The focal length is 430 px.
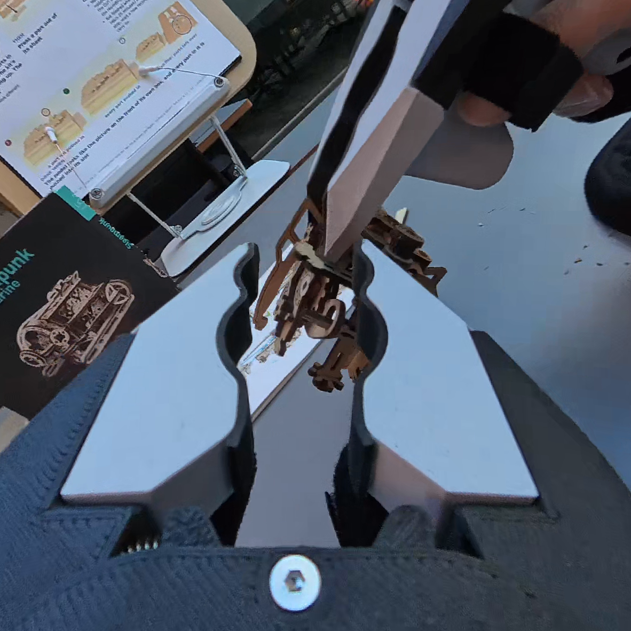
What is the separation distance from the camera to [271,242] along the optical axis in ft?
1.469

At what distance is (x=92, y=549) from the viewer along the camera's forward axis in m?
0.059

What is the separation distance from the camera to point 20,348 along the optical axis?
0.415 metres

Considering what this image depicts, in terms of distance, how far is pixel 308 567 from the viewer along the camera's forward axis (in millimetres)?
55

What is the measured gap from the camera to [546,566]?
5.8 cm

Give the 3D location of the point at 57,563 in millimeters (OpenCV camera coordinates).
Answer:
(-34, 32, 58)

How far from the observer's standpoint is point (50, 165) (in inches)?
18.51

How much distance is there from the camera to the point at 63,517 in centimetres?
6.3

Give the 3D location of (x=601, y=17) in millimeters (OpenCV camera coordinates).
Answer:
(85, -90, 124)

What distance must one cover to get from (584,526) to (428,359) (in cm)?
3.6

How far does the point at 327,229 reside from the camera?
0.509 ft

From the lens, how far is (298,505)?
0.218m

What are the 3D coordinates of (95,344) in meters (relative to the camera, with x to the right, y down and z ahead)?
(-0.231, 0.027, 0.449)
